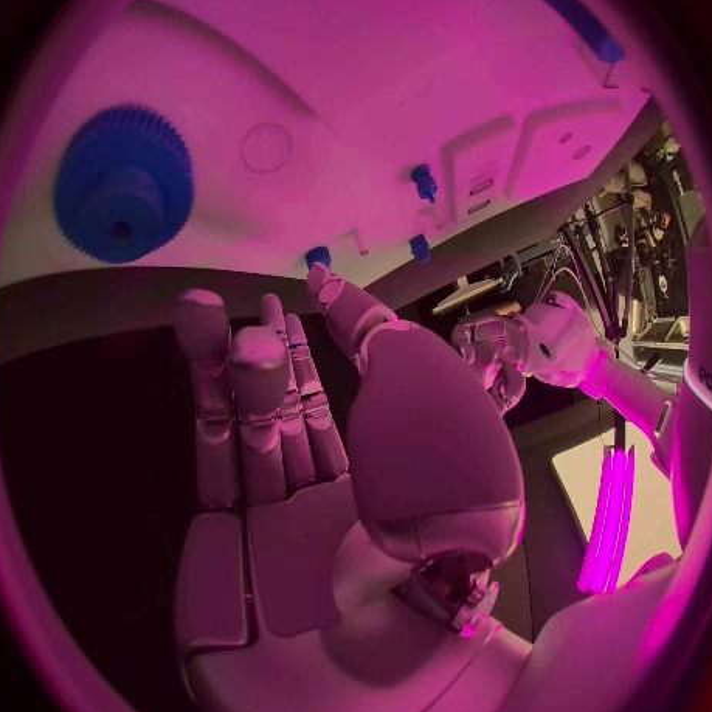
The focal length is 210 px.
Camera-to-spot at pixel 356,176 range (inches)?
~4.3 inches
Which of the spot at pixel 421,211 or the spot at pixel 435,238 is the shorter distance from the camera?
the spot at pixel 421,211
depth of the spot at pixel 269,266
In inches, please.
~6.4 inches
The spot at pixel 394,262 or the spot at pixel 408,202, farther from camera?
the spot at pixel 394,262
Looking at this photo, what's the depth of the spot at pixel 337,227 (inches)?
~6.0 inches
